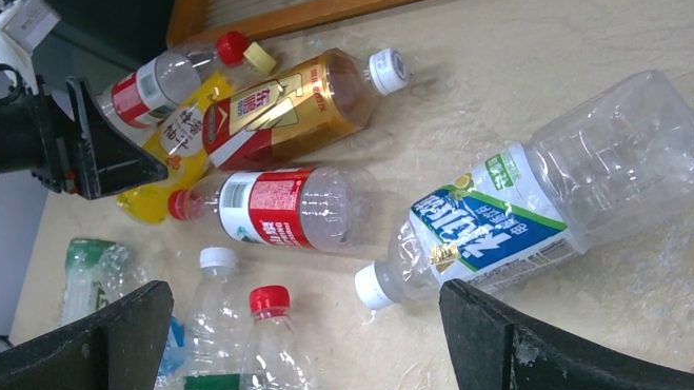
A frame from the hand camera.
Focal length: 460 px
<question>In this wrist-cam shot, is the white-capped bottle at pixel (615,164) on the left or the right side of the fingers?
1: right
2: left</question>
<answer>1</answer>
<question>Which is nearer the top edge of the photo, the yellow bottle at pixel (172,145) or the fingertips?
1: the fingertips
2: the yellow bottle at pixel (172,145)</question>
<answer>2</answer>
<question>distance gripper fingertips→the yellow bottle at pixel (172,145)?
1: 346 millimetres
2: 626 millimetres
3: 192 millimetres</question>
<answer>1</answer>
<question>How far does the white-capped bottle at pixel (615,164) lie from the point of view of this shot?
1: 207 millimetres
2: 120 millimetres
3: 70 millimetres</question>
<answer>1</answer>
